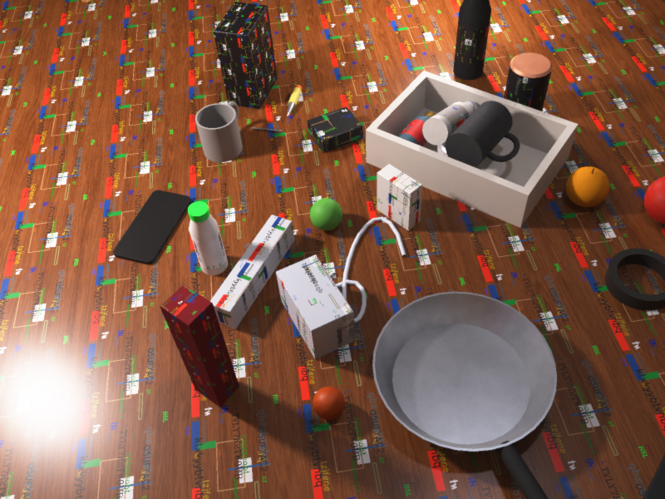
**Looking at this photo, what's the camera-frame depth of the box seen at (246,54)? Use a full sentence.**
In this image, the depth of the box seen at (246,54) is roughly 1241 millimeters.

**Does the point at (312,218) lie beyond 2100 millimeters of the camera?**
No.

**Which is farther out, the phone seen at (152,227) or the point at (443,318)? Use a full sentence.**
Of the two, the phone seen at (152,227) and the point at (443,318), the farther is the phone seen at (152,227).

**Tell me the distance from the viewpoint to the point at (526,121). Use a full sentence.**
The range from the camera to the point at (526,121) is 1187 millimeters.

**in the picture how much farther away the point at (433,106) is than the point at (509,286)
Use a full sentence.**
Taking the point at (509,286) as the reference, the point at (433,106) is farther away by 265 millimeters.

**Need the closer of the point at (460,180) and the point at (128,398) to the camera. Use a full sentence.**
Weighing the point at (460,180) against the point at (128,398) for camera distance, the nearer is the point at (128,398).

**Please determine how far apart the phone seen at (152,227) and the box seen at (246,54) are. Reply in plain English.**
Straight-line distance, the phone seen at (152,227) to the box seen at (246,54): 369 millimeters.

